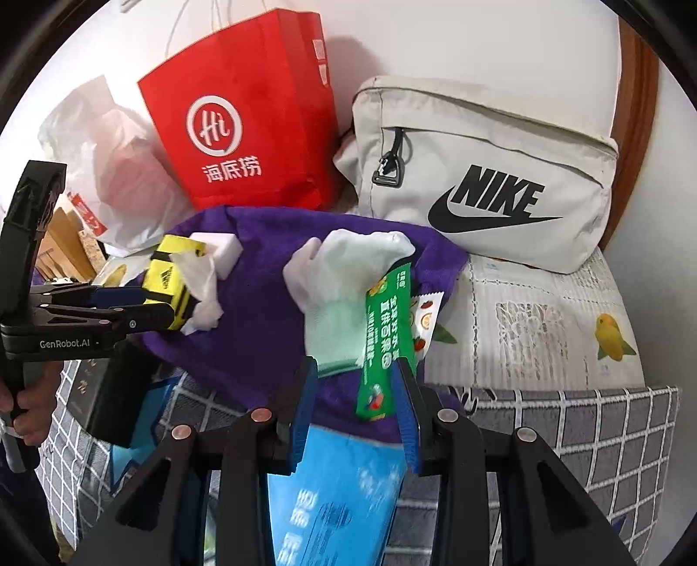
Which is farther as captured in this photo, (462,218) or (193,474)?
(462,218)

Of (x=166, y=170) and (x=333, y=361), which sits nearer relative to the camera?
(x=333, y=361)

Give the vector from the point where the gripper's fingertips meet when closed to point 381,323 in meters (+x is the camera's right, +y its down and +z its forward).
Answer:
(0.020, -0.016, 0.074)

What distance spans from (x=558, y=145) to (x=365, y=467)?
1.075 feet

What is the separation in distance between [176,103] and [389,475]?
0.42 metres

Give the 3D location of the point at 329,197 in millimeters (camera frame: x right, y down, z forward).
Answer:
(-33, -129, 333)

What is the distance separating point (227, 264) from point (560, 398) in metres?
0.36

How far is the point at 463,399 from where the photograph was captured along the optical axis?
18.1cm

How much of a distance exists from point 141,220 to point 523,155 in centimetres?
51.3

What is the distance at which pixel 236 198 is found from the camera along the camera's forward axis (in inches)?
12.95

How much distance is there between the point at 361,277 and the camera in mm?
237

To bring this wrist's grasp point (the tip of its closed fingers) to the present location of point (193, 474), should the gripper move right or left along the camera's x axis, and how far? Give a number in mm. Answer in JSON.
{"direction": "left", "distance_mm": 46}

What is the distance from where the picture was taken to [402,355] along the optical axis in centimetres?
16.9

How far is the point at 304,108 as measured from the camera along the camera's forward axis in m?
0.23

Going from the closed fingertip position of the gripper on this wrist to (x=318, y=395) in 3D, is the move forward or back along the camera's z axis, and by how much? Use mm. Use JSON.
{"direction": "forward", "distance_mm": 65}

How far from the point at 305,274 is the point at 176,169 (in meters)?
0.29

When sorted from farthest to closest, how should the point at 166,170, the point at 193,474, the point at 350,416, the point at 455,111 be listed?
the point at 166,170, the point at 455,111, the point at 350,416, the point at 193,474

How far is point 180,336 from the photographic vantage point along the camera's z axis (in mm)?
238

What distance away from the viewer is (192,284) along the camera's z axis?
0.24 metres

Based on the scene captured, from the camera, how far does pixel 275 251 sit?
307 millimetres

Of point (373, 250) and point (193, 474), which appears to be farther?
point (373, 250)

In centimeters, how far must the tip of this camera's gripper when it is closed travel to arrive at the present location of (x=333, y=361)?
7.6

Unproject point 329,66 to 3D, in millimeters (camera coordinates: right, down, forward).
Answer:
(-33, -317, 268)

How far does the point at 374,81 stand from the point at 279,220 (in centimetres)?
20.1

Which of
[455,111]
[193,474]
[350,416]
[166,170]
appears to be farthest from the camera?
[166,170]

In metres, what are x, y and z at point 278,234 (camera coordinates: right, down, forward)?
(-0.095, -0.078, 0.320)

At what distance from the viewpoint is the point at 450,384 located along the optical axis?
19.8cm
